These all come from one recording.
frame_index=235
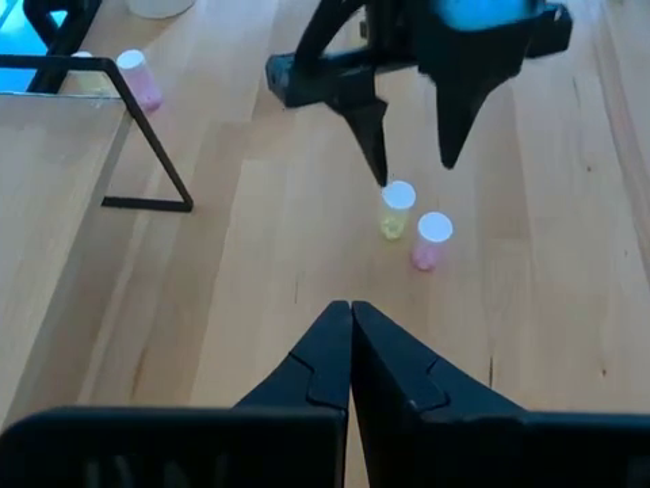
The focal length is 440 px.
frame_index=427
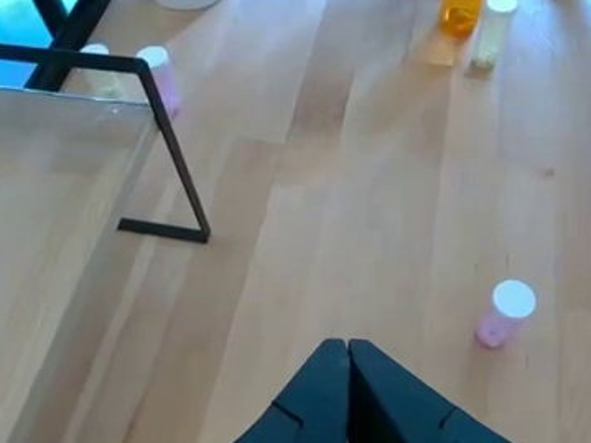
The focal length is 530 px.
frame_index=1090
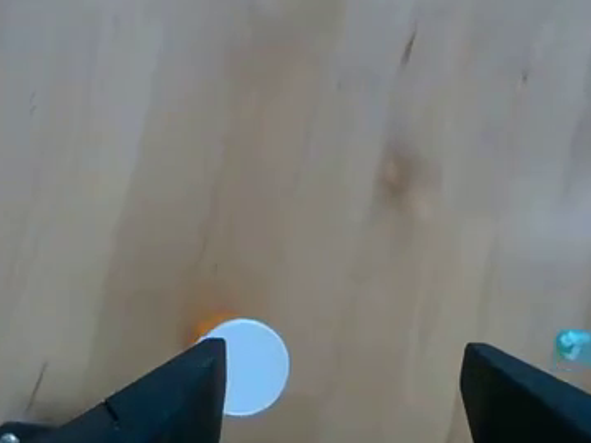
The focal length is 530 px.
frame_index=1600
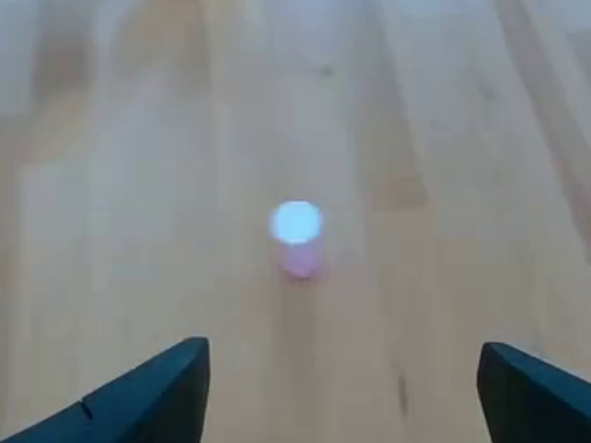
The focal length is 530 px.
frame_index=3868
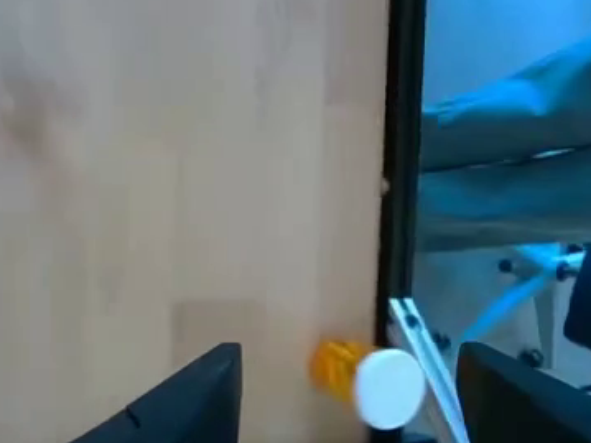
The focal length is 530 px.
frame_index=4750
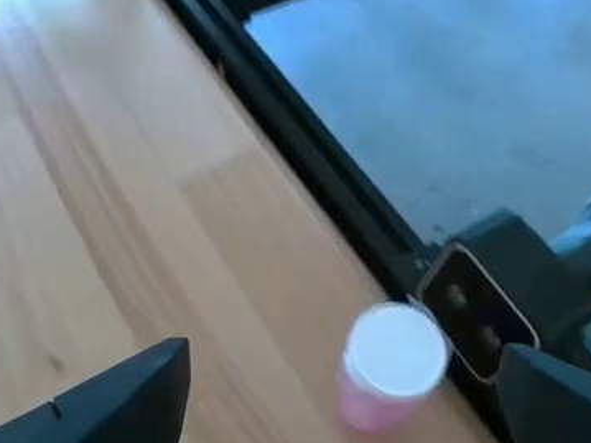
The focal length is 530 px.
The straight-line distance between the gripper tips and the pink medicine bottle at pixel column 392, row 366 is 39 millimeters.
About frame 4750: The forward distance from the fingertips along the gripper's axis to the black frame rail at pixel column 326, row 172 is 158 millimeters.
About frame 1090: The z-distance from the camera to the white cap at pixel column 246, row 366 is 251 millimeters.
